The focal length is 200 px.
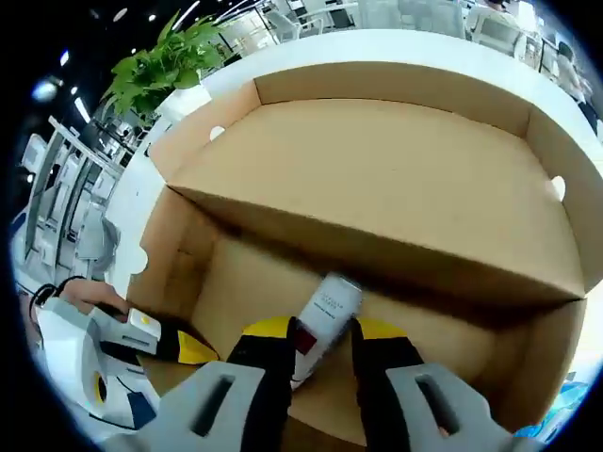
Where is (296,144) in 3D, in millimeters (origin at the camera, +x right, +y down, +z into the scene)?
(-11, -54, 116)

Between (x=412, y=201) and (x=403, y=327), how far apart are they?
9.5 cm

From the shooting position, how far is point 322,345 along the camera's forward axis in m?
0.107

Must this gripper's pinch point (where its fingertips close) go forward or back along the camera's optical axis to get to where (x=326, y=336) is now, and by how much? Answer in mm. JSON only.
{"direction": "back", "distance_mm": 19}

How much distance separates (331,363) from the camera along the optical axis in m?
0.124

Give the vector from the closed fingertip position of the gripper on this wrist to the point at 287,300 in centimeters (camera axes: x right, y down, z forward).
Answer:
(-3.2, 0.2, 2.7)

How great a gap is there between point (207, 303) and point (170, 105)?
0.500 meters

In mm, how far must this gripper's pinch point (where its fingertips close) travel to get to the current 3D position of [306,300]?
27

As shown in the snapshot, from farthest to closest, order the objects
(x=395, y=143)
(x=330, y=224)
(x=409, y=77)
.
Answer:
(x=409, y=77) > (x=395, y=143) > (x=330, y=224)

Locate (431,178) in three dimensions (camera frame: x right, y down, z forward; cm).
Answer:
(5.4, -2.4, 7.8)

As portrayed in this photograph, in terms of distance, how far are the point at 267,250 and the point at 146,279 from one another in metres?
0.125

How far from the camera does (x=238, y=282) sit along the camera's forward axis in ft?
0.584

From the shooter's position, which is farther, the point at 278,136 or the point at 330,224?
the point at 278,136

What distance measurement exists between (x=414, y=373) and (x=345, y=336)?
0.264 feet

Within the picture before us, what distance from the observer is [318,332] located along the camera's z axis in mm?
110

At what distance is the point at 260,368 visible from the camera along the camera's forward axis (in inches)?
2.43

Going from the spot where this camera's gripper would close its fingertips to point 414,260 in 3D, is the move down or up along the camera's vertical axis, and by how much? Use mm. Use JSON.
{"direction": "up", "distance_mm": 43}

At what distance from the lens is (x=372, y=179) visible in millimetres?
84

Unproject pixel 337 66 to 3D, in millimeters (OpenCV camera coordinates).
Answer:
(23, -156, 140)

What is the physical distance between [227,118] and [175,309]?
0.699 feet

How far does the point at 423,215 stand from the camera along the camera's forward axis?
67 mm

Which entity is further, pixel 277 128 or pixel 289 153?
pixel 277 128

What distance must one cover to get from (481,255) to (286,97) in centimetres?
23.1

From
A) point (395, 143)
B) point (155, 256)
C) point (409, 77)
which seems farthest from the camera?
point (155, 256)

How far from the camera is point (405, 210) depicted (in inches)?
2.76

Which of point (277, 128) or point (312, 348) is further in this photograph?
point (277, 128)

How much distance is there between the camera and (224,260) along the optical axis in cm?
19.3
